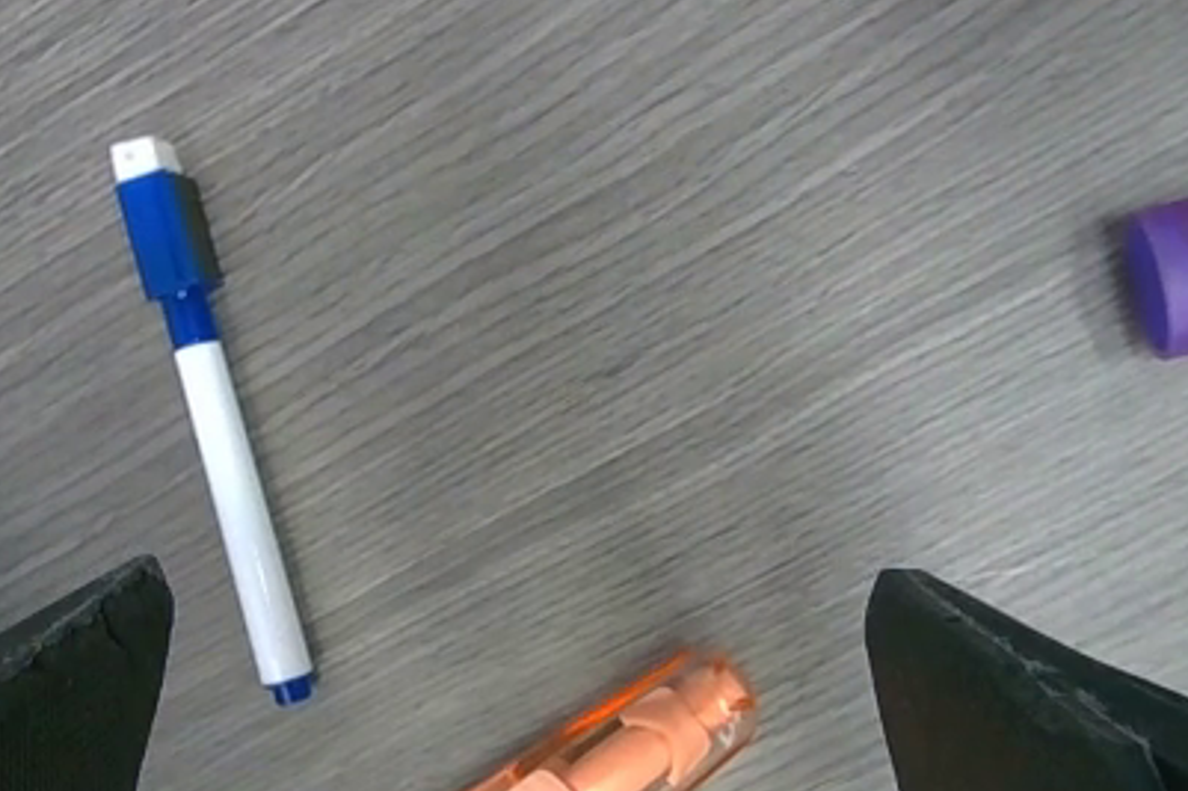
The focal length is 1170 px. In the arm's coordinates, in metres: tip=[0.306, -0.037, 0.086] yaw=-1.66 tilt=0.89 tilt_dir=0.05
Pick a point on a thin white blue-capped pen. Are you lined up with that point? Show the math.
Thin white blue-capped pen: at (170, 232)
Spot straight below the gripper: (597, 540)
Offset right in the image ≈ -0.079 m
Offset up in the image ≈ 0.058 m
Image right, in the arm's axes = (cos(yaw), sin(yaw)) = (cos(-1.66), sin(-1.66)) = (-0.089, -0.996)
Image up, in the arm's axes = (-sin(yaw), cos(yaw)) = (0.996, -0.089)
Move = offset right · image right + offset up · image up = -0.079 · (-0.089, -0.996) + 0.058 · (0.996, -0.089) = (0.065, 0.074) m
Goal = tip + move = (0.306, -0.037) + (0.065, 0.074) = (0.371, 0.037) m
Length of the move = √(0.065² + 0.074²) = 0.098 m
Lined up (within 0.02 m)? 0.098 ≥ 0.02, so no
